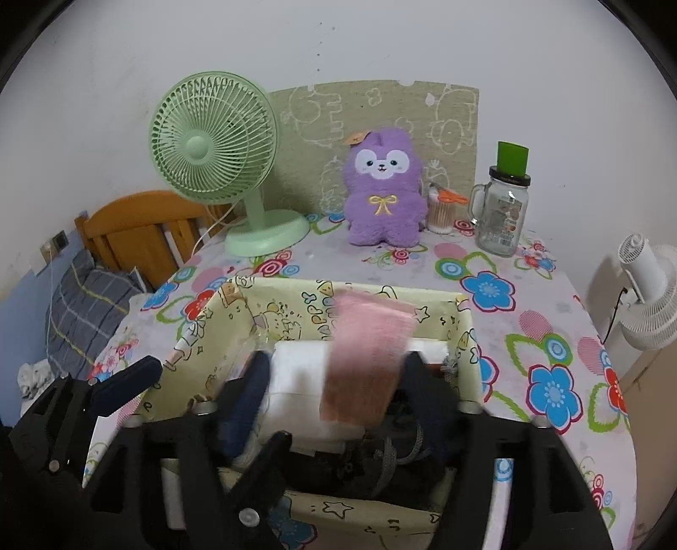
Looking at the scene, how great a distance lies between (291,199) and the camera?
56.0cm

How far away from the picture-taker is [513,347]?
0.782 ft

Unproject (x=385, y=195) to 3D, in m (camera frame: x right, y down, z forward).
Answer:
(0.077, -0.148, 0.386)

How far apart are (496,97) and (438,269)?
36.7 cm

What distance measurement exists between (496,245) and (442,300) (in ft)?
0.918

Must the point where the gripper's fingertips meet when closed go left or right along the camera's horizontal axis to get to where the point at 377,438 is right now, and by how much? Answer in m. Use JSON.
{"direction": "right", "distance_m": 0.023}

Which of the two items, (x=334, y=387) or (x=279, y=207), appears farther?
(x=279, y=207)

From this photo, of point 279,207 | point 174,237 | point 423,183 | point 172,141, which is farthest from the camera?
point 174,237

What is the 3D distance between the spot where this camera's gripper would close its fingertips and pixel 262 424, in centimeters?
6.7

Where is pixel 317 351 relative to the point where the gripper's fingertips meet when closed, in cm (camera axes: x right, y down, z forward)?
(-1.4, 0.8, 5.6)

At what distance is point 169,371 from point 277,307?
105 millimetres

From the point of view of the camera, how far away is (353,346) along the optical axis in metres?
0.121

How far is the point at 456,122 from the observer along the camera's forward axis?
1.240 ft

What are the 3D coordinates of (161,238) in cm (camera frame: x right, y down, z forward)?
(-56.1, -16.5, 69.1)

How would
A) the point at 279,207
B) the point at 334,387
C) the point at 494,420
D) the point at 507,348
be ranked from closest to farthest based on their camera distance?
the point at 494,420 < the point at 334,387 < the point at 507,348 < the point at 279,207

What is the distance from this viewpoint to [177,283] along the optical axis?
402 mm

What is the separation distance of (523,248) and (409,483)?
45.5cm

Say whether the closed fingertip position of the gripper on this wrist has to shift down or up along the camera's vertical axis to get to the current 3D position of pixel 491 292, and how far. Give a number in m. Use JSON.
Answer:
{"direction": "up", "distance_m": 0.033}

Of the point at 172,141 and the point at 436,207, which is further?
the point at 436,207

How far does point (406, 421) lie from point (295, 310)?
4.78 inches

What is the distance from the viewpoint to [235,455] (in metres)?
0.062

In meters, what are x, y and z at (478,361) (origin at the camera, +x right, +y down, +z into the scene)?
(0.081, 0.041, 0.130)

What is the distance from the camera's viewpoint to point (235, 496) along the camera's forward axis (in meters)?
0.066

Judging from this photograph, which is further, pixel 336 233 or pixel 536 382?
pixel 336 233

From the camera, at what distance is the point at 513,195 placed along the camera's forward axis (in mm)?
313

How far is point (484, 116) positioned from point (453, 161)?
0.121 meters

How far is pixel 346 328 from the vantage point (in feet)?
0.396
